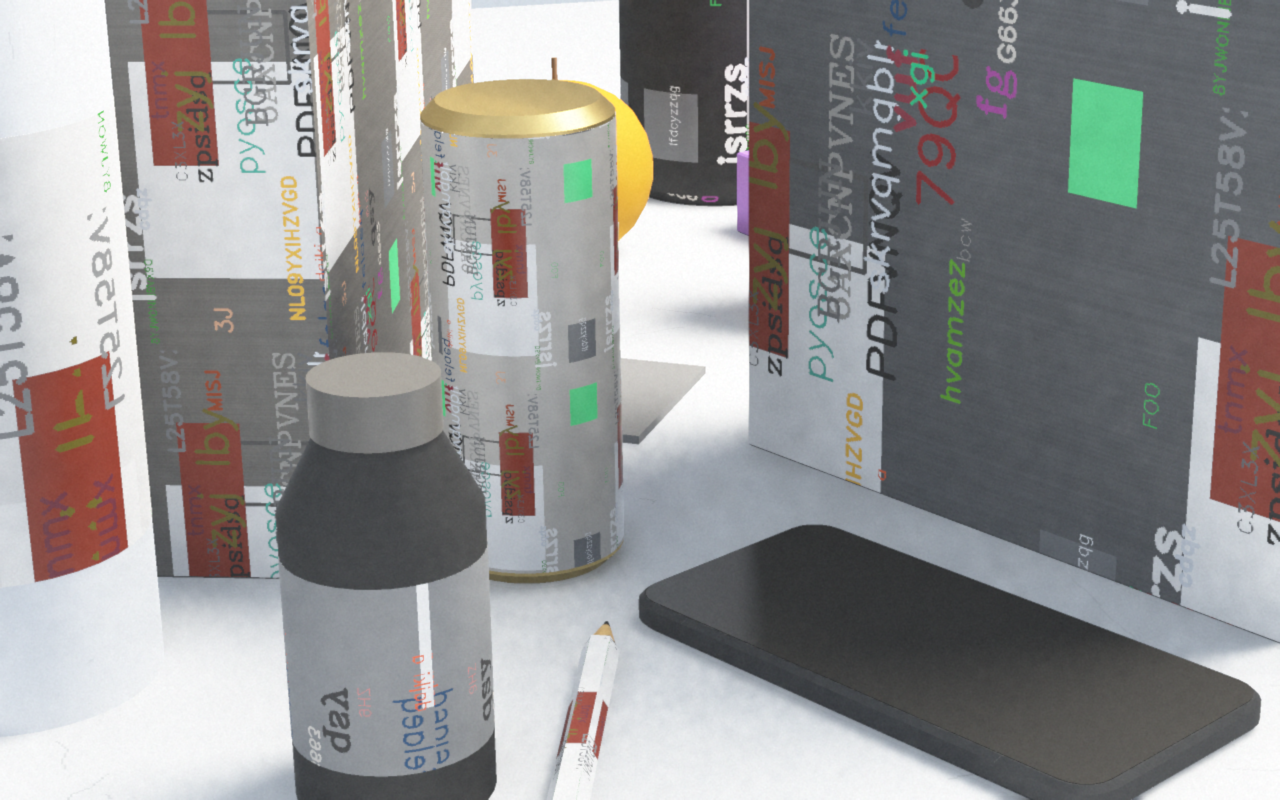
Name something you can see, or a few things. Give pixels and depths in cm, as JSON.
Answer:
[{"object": "bottle", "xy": [385, 593], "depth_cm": 52.9}, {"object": "phone", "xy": [954, 665], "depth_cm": 60.7}]

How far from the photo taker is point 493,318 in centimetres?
64.7

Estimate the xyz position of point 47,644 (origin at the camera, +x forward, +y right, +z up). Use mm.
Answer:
(593, -145, -60)

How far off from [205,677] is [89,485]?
2.63 inches

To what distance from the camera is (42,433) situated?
576 mm

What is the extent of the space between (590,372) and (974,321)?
4.47 inches

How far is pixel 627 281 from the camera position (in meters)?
0.94

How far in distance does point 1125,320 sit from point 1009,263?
0.04m

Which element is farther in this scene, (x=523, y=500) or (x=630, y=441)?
(x=630, y=441)

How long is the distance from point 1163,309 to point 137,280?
0.28m

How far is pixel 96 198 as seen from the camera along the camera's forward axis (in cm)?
57.5

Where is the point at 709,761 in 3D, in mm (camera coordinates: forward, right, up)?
(579, 17, -87)

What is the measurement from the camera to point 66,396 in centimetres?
57.8

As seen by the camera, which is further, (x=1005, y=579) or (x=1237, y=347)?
(x=1005, y=579)

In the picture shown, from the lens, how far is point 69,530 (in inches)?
23.12

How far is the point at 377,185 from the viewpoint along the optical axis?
727mm

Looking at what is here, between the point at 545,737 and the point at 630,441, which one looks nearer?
the point at 545,737

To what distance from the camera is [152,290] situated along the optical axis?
655 mm
